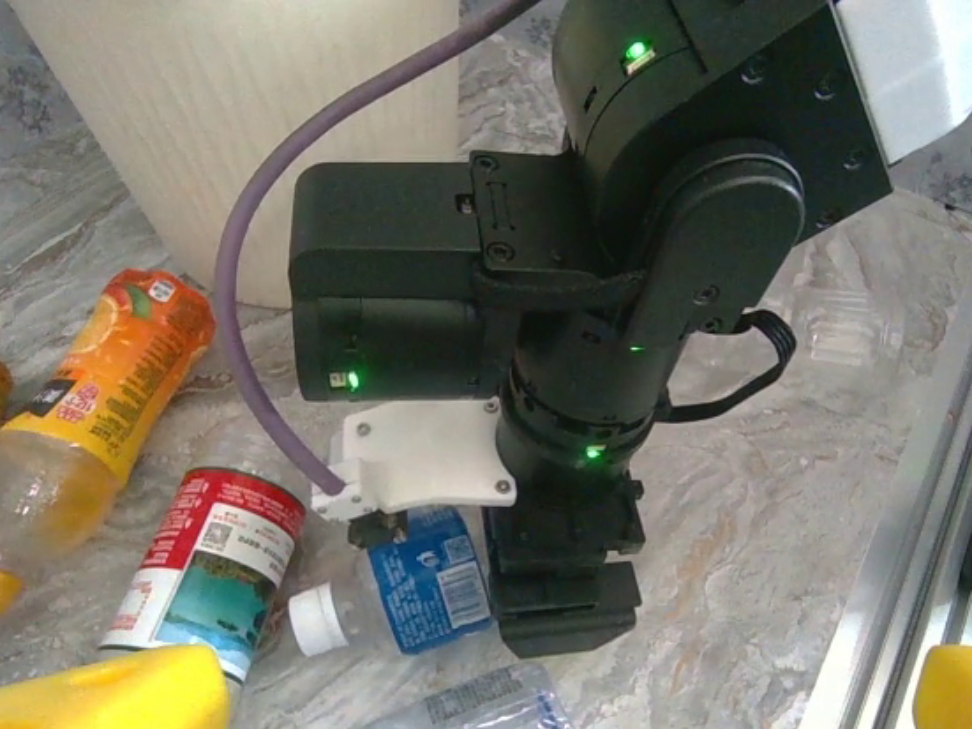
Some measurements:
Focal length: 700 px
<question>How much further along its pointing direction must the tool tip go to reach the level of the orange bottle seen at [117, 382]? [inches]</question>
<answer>approximately 10.9 inches</answer>
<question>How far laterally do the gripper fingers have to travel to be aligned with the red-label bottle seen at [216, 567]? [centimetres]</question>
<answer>left: 16.1 centimetres</answer>
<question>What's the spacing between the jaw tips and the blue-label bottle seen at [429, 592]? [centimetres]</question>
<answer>approximately 22.9 centimetres</answer>
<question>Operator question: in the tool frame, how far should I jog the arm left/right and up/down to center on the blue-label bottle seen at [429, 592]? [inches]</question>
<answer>left: 2.4 inches; down: 5.1 inches</answer>
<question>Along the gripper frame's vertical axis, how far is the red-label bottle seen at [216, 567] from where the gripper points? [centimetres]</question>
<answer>down: 12.3 centimetres</answer>
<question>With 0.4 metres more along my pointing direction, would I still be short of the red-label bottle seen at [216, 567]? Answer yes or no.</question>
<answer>no</answer>
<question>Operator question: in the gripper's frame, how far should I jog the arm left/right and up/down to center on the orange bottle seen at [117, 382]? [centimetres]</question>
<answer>left: 24.5 centimetres; down: 6.9 centimetres</answer>
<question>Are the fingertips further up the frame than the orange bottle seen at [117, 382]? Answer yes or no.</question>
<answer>no</answer>
